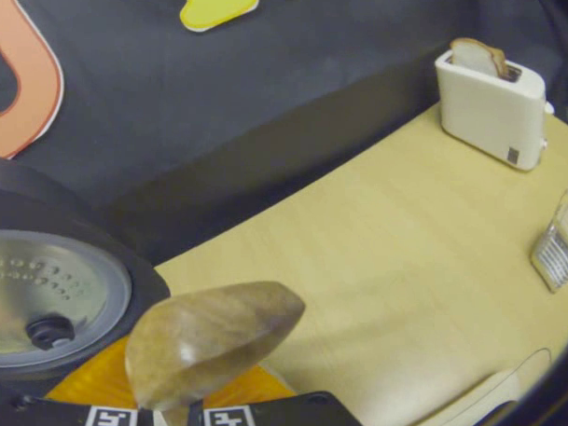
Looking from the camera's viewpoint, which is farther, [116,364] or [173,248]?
[173,248]

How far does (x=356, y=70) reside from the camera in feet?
1.492

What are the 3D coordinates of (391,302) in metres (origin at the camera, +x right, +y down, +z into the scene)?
(0.151, 0.125, 0.374)

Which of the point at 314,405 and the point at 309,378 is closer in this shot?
the point at 314,405

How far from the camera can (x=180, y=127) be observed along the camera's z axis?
1.368 ft

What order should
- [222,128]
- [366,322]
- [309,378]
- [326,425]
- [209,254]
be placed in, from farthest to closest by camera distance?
[209,254] → [222,128] → [366,322] → [309,378] → [326,425]

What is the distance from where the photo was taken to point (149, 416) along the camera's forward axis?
0.217ft

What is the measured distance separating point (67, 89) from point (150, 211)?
0.272m

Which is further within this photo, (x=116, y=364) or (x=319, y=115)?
(x=319, y=115)

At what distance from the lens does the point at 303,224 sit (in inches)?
20.29

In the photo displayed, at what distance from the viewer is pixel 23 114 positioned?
12.07 inches

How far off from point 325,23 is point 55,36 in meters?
0.394

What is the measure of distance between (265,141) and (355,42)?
25.0 cm

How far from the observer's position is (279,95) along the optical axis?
44.2 centimetres

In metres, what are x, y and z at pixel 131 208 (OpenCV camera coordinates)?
(-0.256, -0.010, 0.476)

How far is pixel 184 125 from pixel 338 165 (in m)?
0.309

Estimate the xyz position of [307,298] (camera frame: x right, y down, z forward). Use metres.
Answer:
(0.039, 0.130, 0.414)

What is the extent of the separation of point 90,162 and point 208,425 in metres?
0.457

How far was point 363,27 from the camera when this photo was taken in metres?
0.409

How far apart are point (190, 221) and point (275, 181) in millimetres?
176

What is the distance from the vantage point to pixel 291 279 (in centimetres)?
44.4

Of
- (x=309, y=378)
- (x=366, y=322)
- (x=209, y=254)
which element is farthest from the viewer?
(x=209, y=254)

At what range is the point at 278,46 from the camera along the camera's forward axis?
395 millimetres
